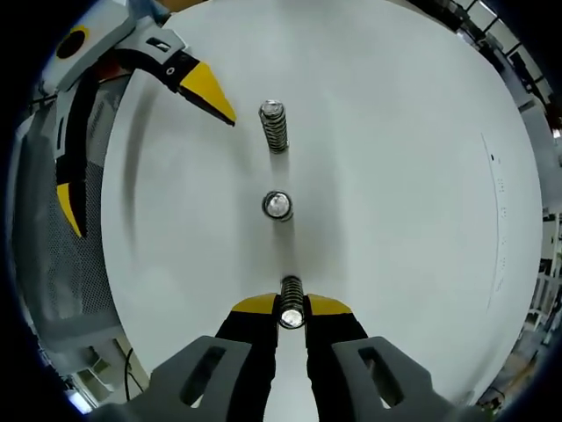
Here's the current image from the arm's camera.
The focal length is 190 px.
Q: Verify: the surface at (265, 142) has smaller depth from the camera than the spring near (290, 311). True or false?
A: false
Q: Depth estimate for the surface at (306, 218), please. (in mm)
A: approx. 144 mm
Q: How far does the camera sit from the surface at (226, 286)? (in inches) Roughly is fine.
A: approx. 6 in
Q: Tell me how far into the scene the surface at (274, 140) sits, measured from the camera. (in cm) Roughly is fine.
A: approx. 13 cm
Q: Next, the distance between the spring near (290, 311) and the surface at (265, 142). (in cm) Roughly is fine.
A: approx. 13 cm
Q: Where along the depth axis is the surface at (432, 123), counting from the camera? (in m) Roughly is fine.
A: approx. 0.15 m
